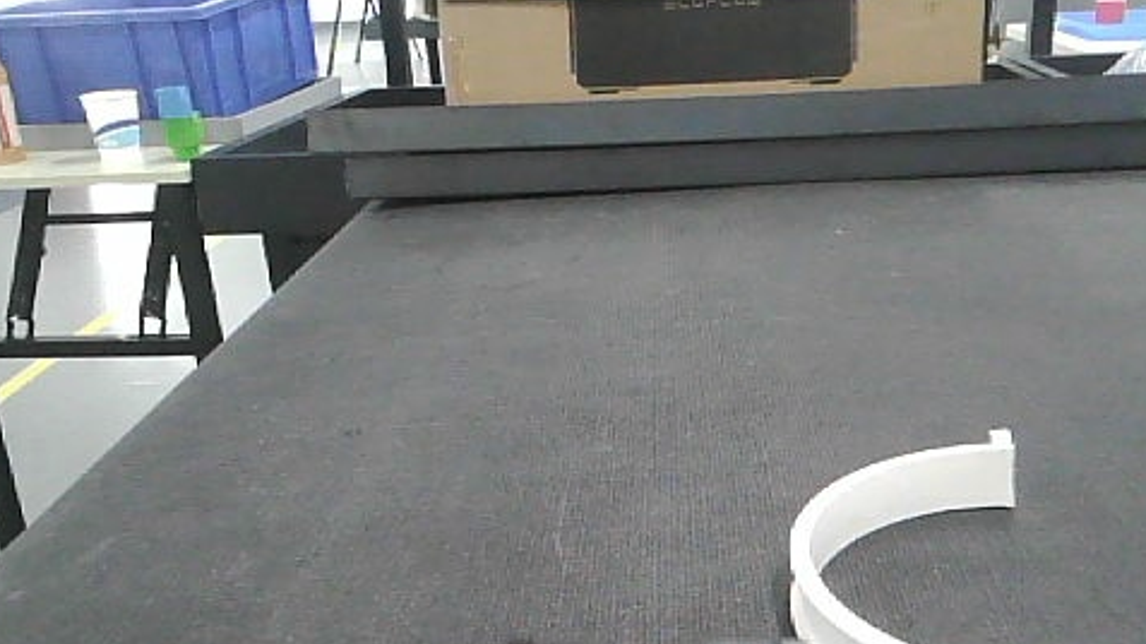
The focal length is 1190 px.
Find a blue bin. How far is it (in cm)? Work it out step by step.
Pixel: (231, 39)
Edges: (0, 57), (309, 42)
Span in the image = √((309 - 0)² + (57 - 42)²) = 309 px
Actual span ≈ 44.4 cm
Distance = focal length · actual span / span in the image = 1190 · 44.4 / 309 = 171.0 cm
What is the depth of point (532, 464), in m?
0.538
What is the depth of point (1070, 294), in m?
0.722
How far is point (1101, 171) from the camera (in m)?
1.019
